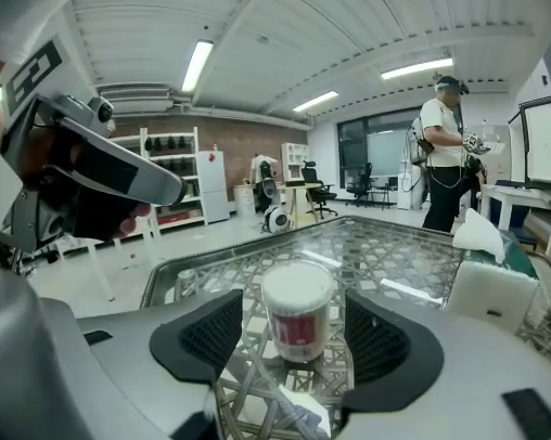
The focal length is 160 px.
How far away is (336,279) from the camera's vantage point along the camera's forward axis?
0.804 ft

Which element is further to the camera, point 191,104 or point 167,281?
point 191,104

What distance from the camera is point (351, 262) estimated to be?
28.3 cm

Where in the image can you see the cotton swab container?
(297, 320)

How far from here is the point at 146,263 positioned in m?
1.656

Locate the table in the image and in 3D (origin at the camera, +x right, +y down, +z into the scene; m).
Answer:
[410,263], at (0.248, 0.085, 0.242)

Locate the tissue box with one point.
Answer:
(489,295)

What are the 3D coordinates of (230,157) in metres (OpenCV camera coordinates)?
(-1.136, -1.543, 3.865)

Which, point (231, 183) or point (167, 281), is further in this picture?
point (231, 183)

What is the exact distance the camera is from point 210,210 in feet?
10.841

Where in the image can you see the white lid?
(297, 281)

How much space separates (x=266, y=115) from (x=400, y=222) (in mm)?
4068

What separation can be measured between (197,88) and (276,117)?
236.4 cm

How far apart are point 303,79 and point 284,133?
203.5cm

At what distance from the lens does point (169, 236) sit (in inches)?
105.02

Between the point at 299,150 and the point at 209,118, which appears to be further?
the point at 299,150

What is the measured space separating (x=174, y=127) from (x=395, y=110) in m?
5.338

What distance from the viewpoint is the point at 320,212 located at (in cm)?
316.0

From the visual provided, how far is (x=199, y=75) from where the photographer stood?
5.854ft

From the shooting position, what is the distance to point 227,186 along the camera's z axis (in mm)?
3948

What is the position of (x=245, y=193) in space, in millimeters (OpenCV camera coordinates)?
(-711, -628, 3830)
